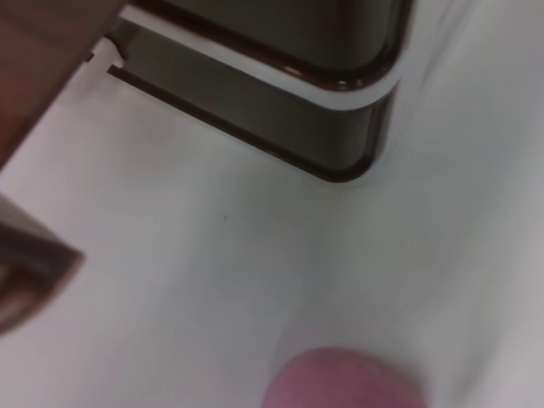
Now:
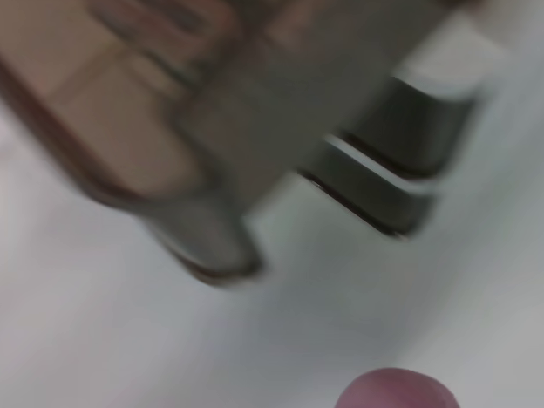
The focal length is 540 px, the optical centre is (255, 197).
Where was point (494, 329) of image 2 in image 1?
[493, 281]
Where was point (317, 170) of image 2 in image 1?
[216, 109]
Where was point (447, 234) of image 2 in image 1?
[409, 164]
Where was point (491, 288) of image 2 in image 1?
[479, 225]
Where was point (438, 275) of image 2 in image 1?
[407, 222]
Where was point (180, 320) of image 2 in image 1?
[67, 353]
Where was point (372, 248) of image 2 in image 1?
[312, 202]
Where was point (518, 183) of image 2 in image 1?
[492, 76]
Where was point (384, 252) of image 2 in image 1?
[330, 205]
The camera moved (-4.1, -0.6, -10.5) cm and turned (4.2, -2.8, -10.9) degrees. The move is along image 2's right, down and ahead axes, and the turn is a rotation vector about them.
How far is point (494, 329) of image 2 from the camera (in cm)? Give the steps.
Match in image 1: (493, 281)
Lens distortion: small
With the camera's turn undone = (493, 281) rotated by (-4.2, 2.8, 10.9) degrees = (505, 372)
Disparity in y = 372 - 329 = 43 px
Pixels from centre = 372 - 197 = 175 px
Depth = (focal length * move down - pixels from centre * move ahead) / disparity = (540 * (-0.6) - 175 * (-10.5)) / 43 = (-324 - (-1837.5)) / 43 = 1513.5 / 43 = 35.2 cm
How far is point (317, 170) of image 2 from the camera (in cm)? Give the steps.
Match in image 1: (216, 109)
Lens distortion: small
With the camera's turn undone = (216, 109) rotated by (-4.2, 2.8, 10.9) degrees = (256, 146)
Disparity in x = 256 - 317 = -61 px
Pixels from centre = 256 - 255 = 1 px
Depth = (focal length * move right - pixels from centre * move ahead) / disparity = (540 * (-4.1) - 1 * (-10.5)) / (-61) = (-2214 - (-10.5)) / (-61) = -2203.5 / (-61) = 36.1 cm
